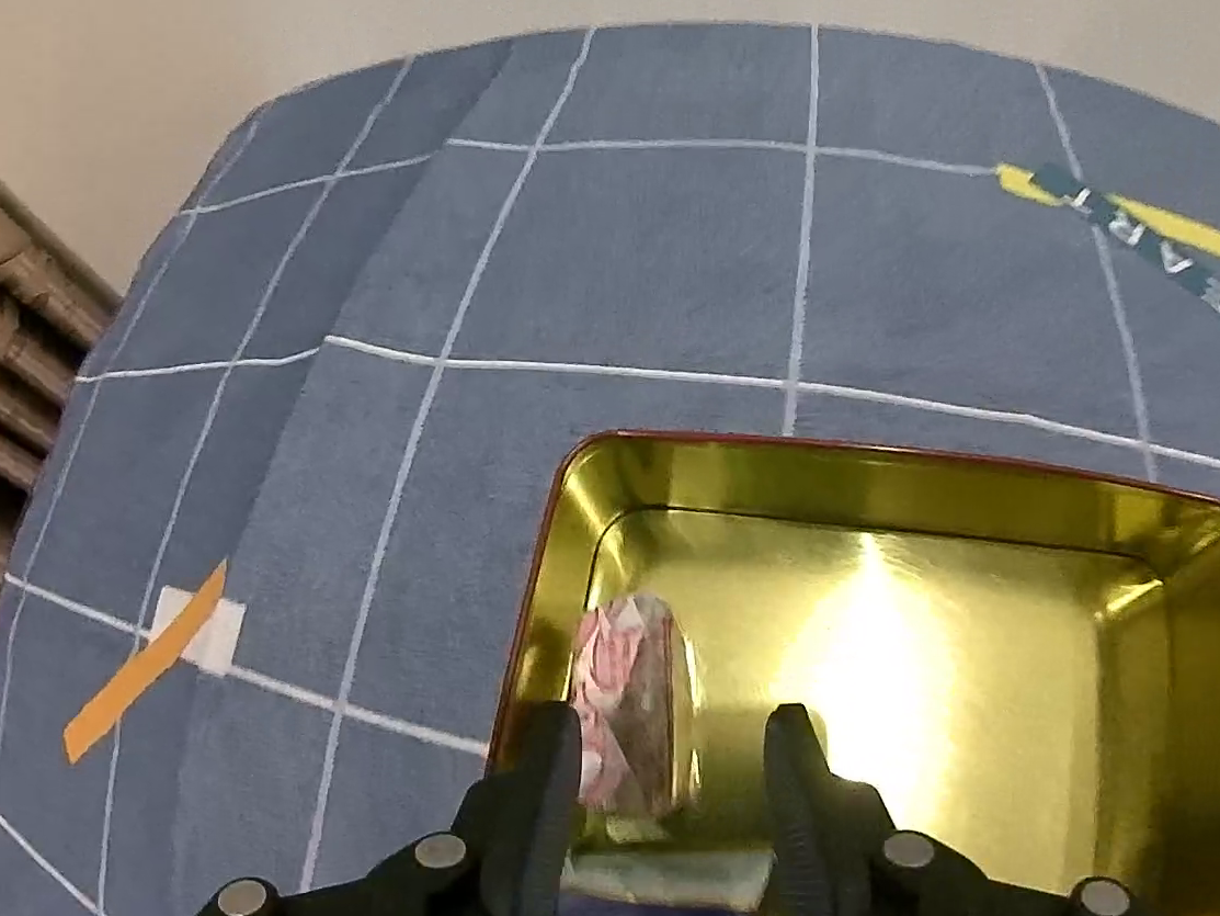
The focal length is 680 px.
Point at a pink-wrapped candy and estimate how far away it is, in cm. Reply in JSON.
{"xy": [631, 694], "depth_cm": 14.7}
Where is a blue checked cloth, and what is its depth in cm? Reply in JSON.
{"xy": [675, 267], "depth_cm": 23.0}
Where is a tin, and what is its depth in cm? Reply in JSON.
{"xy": [1190, 574], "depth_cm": 14.7}
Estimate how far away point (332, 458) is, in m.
0.214
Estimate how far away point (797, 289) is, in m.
0.220
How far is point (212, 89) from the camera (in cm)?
34.1
